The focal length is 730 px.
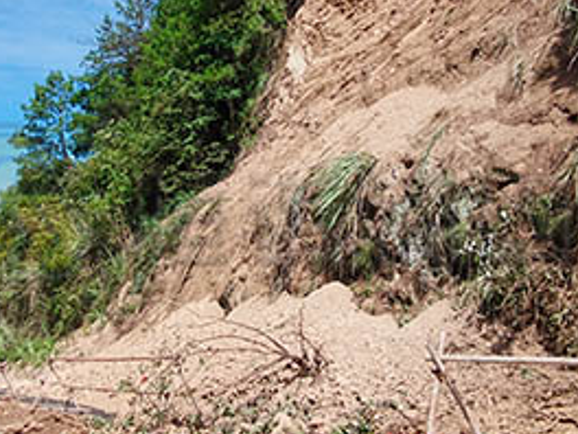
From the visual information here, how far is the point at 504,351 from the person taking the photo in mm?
6773

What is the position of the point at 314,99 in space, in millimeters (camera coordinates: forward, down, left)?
(14056, -2266, -465)

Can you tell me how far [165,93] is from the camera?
682 inches

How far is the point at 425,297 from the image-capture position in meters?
8.07

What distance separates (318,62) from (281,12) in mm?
2136

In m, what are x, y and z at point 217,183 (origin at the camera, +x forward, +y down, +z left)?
(15.95, -0.75, 1.58)

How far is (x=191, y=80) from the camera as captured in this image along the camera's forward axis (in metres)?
16.9

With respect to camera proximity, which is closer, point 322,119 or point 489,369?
point 489,369

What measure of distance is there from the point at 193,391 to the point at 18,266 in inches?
642

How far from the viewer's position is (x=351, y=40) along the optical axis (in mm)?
14489

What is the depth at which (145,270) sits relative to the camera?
598 inches

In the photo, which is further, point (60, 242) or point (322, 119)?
point (60, 242)

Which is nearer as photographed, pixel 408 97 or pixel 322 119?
pixel 408 97

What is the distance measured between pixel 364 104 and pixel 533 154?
518cm

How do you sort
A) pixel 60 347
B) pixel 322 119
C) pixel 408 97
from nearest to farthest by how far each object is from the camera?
pixel 408 97 → pixel 322 119 → pixel 60 347

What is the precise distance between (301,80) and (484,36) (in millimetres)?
5205

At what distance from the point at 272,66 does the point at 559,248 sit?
10.3 metres

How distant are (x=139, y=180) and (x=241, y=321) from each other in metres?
8.31

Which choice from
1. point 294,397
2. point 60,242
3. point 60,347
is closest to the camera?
point 294,397

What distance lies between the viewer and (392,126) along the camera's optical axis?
1049 cm

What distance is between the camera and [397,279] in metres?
8.46

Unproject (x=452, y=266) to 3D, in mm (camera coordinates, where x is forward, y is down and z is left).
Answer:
(7953, 517, -1725)

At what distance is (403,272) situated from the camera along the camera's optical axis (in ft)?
27.6
